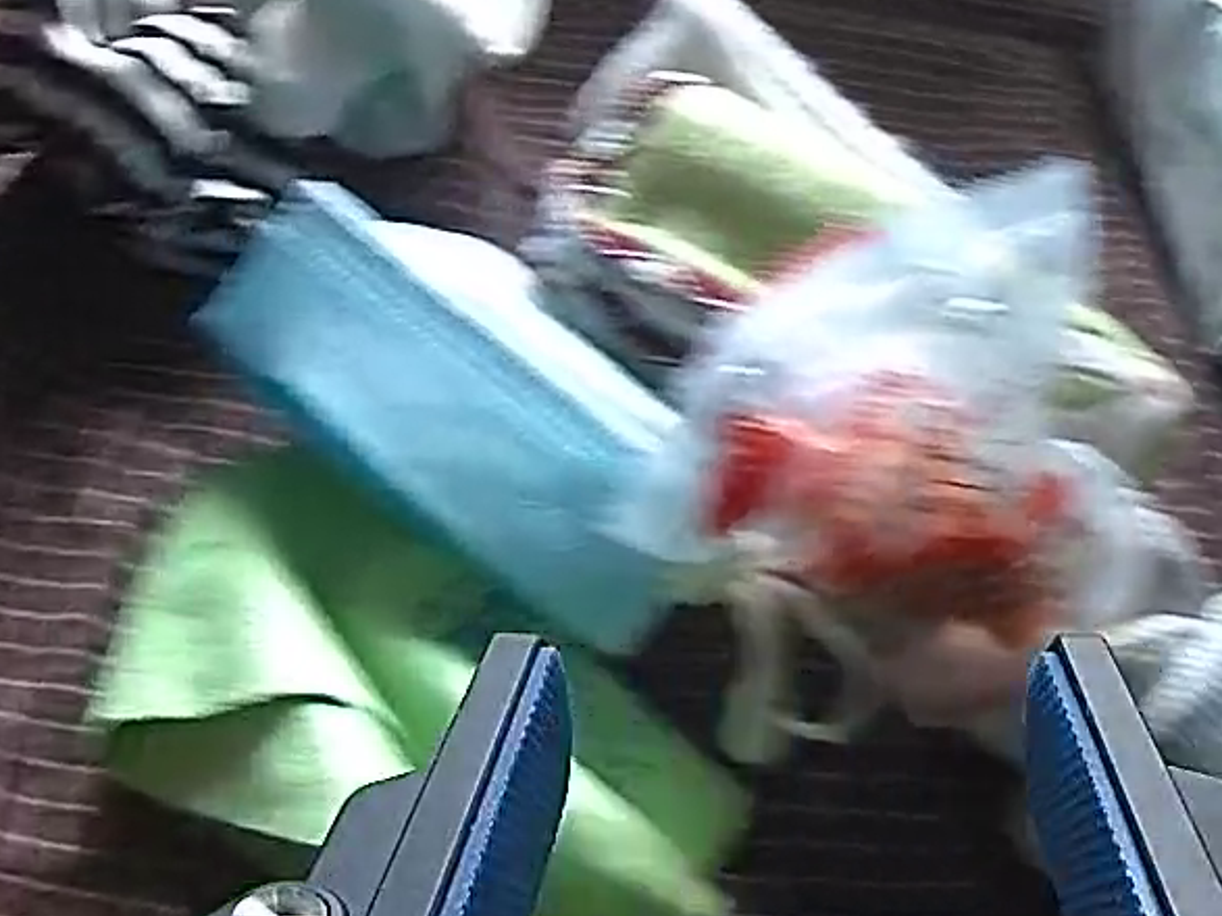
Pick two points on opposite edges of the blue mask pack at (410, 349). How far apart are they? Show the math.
Physical span ~ 8.6 cm
Endpoints: (263, 225), (683, 580)
Span in pixels = sqrt((683 - 263)**2 + (580 - 225)**2) = 550 px
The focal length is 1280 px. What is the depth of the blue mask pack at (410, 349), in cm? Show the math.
Depth = focal length * physical span / span in pixels = 1280 * 8.6 / 550 = 20.0 cm
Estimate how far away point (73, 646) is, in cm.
17.4
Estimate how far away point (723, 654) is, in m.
0.20
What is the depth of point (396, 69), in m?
0.25
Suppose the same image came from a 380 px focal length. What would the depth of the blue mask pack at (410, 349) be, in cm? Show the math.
Depth = focal length * physical span / span in pixels = 380 * 8.6 / 550 = 5.9 cm
